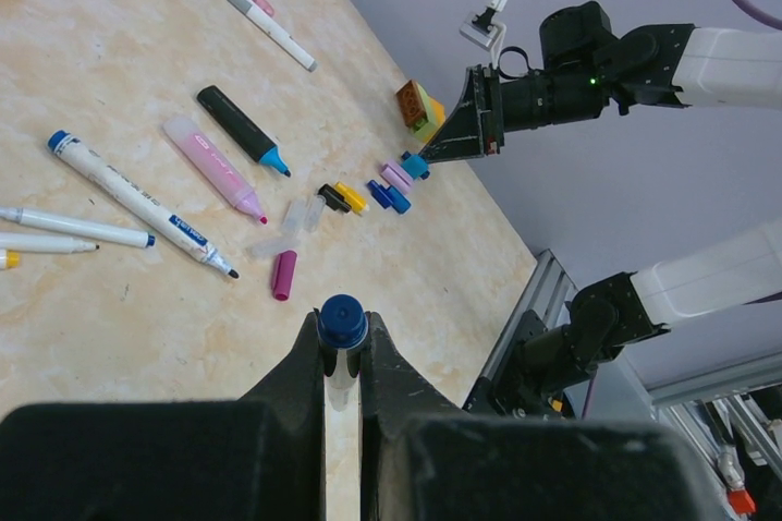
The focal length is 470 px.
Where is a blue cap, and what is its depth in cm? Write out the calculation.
Position in the image: (341, 320)
Edge pixels: (318, 321), (366, 321)
Span in pixels = 366 − 318 = 48 px
True span ≈ 1.1 cm
Depth = focal length × true span / span in pixels = 470 × 1.1 / 48 = 10.8 cm
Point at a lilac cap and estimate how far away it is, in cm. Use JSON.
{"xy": [283, 269], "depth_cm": 35.5}
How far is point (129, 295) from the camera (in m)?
0.274
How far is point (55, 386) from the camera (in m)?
0.228
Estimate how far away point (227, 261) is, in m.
0.321
